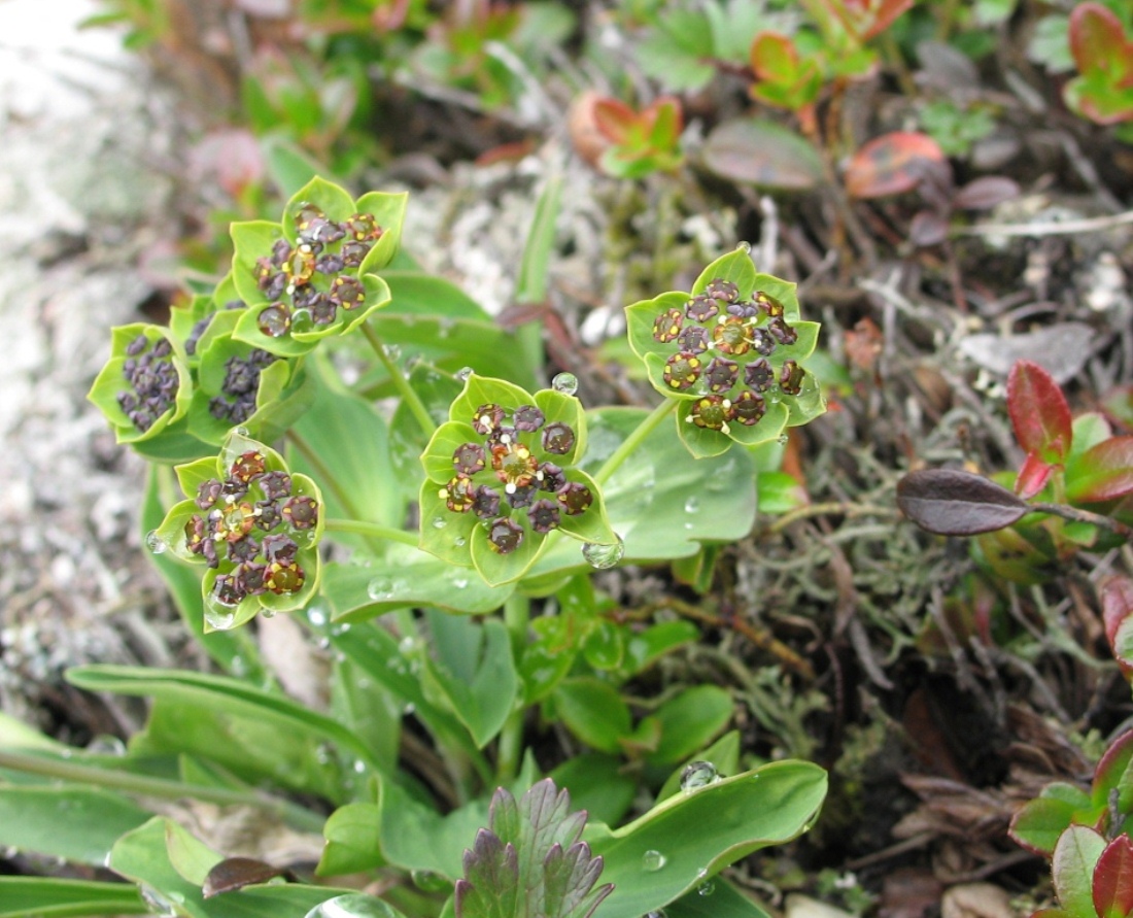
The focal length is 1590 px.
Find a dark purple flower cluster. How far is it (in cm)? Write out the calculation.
Pixel: (727, 353)
Endpoints: (702, 293), (756, 422)
Size in the image = sqrt((756 - 702)**2 + (422 - 293)**2) = 140 px
Actual size ~ 1.0 cm
Depth = focal length * actual size / size in the image = 1590 * 1.0 / 140 = 11.4 cm
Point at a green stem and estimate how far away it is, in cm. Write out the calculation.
Pixel: (514, 720)
Endpoints: (508, 781), (519, 592)
Size in the image = sqrt((519 - 508)**2 + (781 - 592)**2) = 189 px
Actual size ~ 1.7 cm
Depth = focal length * actual size / size in the image = 1590 * 1.7 / 189 = 14.3 cm
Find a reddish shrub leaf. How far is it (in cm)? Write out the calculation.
Pixel: (956, 502)
Endpoints: (897, 494), (1026, 512)
Size in the image = sqrt((1026 - 897)**2 + (512 - 494)**2) = 130 px
Actual size ~ 1.0 cm
Depth = focal length * actual size / size in the image = 1590 * 1.0 / 130 = 12.2 cm
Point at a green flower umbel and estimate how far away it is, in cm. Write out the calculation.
Pixel: (507, 480)
Endpoints: (482, 576), (536, 393)
Size in the image = sqrt((536 - 482)**2 + (576 - 393)**2) = 191 px
Actual size ~ 1.4 cm
Depth = focal length * actual size / size in the image = 1590 * 1.4 / 191 = 11.7 cm
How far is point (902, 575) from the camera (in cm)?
14.5
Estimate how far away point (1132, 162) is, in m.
0.173
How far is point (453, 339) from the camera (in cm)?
15.1
